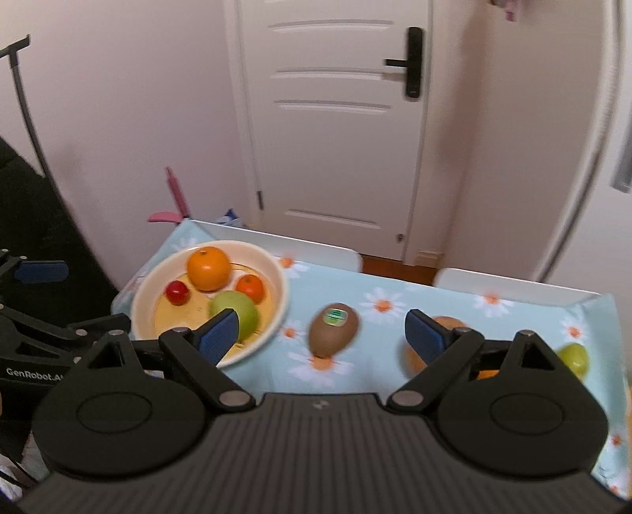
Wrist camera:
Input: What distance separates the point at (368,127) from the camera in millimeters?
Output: 1109 millimetres
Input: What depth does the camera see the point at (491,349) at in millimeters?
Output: 79 millimetres
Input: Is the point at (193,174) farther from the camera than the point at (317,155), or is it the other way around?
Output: the point at (317,155)
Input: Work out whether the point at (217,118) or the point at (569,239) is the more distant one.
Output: the point at (217,118)
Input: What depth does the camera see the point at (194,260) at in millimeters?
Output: 345 millimetres
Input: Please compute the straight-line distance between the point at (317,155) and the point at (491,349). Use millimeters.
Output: 1252 millimetres
